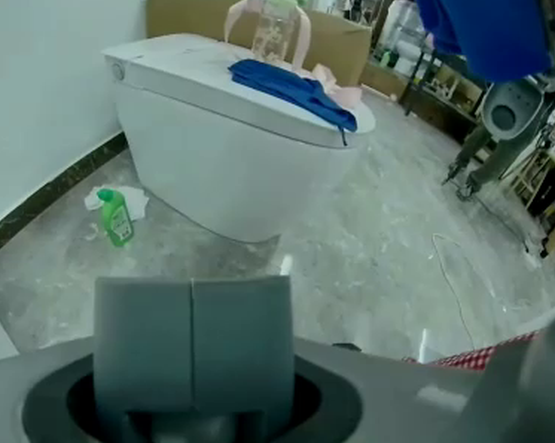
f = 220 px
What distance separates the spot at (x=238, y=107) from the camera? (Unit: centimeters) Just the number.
39.0

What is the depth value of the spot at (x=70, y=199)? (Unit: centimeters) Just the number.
59.5

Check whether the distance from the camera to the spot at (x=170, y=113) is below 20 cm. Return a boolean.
false

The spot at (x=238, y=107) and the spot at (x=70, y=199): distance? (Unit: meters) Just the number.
0.732

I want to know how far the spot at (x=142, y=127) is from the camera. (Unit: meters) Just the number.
0.508

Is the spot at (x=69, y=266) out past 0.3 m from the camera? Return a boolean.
true

